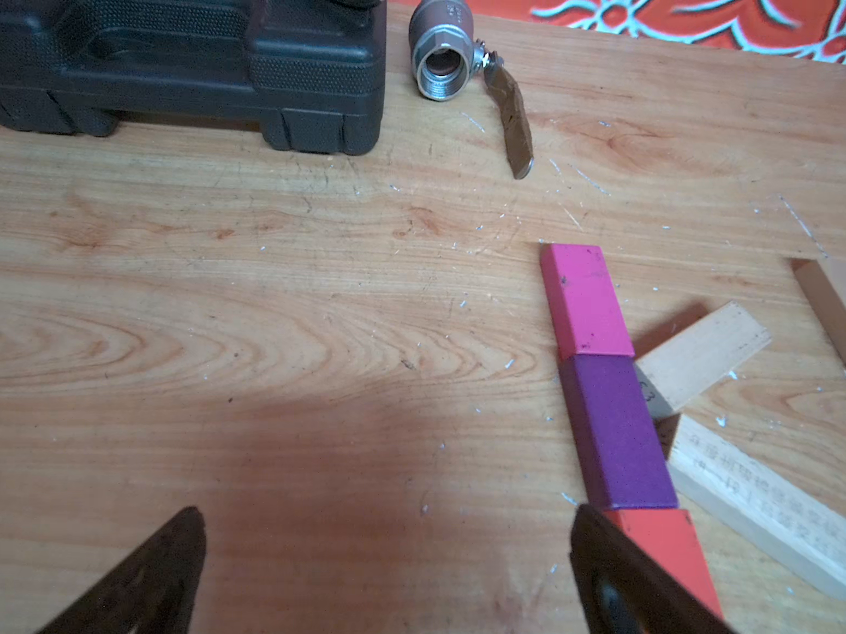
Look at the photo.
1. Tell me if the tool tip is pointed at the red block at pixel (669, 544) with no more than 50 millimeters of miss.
No.
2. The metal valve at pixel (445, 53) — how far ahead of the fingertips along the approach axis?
24.9 centimeters.
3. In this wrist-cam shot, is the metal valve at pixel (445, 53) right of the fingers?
Yes.
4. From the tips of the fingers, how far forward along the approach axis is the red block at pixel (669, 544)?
2.2 centimeters.
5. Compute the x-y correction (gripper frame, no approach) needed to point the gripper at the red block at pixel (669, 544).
10.2 centimeters right and 4.2 centimeters down.
